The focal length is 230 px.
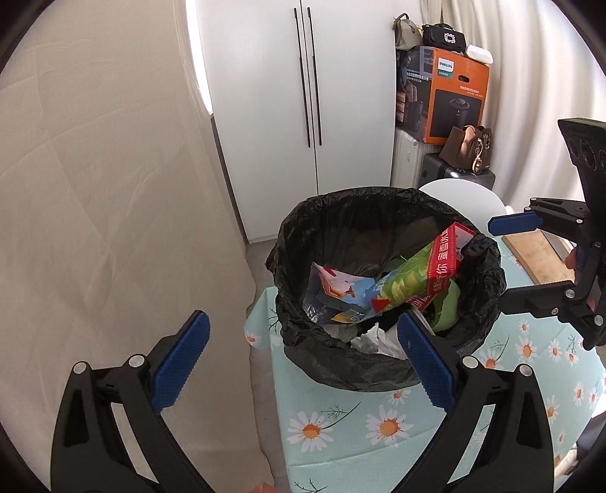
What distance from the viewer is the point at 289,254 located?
0.825 feet

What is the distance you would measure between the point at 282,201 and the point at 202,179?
0.705m

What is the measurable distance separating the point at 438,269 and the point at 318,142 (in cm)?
114.0

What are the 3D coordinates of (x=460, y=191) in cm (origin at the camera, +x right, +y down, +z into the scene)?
(43.4, -15.2, 52.1)

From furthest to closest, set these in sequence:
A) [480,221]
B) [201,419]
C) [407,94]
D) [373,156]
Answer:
[373,156] → [407,94] → [480,221] → [201,419]

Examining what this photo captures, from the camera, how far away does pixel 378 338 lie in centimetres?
18.2

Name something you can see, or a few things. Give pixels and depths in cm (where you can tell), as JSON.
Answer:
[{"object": "black liner", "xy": [341, 212], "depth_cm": 31.4}, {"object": "white wardrobe", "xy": [303, 114], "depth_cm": 106.3}, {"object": "red carton", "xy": [443, 262], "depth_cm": 20.5}, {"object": "cream sheet", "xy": [95, 190]}, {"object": "wooden board", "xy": [530, 254]}, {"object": "green snack bag", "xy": [405, 284], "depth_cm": 22.0}]

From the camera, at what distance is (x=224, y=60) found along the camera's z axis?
79.2cm

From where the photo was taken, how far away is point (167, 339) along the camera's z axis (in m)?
0.078

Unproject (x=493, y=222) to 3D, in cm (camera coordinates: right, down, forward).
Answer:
(17.2, -2.2, 15.7)

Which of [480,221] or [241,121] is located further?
[241,121]

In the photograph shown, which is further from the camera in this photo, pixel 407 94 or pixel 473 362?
pixel 407 94

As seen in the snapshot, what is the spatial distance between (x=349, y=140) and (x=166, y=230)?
108.9 cm

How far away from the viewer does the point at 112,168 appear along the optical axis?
27.3cm

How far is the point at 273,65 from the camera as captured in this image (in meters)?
0.858

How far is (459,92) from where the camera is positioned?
30.50 inches

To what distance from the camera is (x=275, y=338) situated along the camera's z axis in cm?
34.6

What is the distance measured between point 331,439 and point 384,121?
1.399 m
